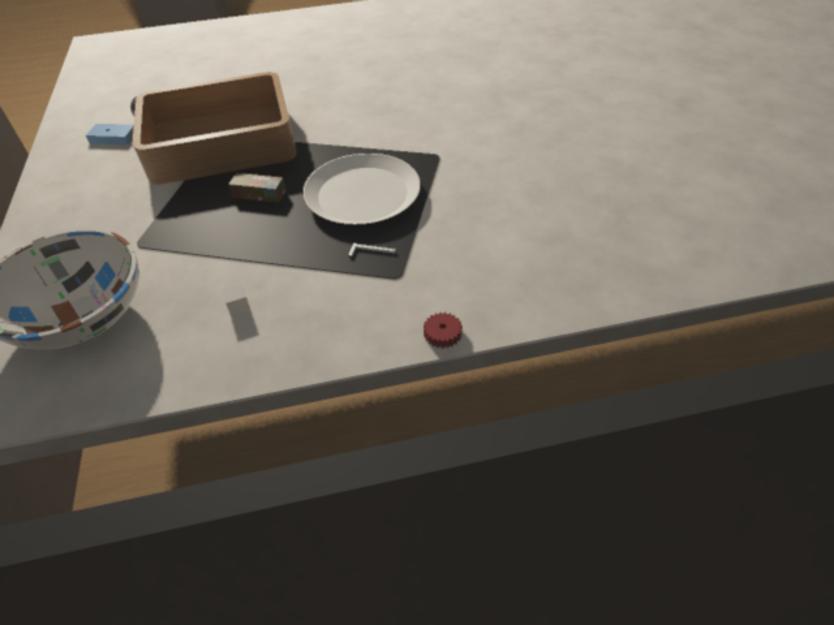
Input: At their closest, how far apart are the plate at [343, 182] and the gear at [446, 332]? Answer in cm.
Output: 15.6
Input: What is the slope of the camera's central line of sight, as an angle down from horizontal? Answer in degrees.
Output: 48
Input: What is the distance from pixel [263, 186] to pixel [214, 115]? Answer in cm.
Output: 22.8
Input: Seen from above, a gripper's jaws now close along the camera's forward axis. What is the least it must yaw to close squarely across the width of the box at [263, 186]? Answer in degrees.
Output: 12
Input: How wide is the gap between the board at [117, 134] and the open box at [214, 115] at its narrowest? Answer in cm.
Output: 2.0
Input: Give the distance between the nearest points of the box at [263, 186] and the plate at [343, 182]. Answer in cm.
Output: 2.8
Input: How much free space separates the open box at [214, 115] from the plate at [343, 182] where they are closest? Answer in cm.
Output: 6.2
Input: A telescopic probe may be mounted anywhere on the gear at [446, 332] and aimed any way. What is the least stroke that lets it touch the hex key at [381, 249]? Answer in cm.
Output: 11.0
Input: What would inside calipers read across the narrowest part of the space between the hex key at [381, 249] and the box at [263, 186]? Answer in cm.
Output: 13.1
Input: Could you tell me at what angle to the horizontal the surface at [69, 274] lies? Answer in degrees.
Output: 43
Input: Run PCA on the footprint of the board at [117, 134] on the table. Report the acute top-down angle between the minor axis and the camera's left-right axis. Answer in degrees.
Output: 81
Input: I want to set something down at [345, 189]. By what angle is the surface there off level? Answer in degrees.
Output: 0
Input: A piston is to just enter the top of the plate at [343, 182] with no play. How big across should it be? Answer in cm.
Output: 14.3
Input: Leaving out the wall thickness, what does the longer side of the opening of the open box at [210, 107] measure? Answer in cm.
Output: 18.2
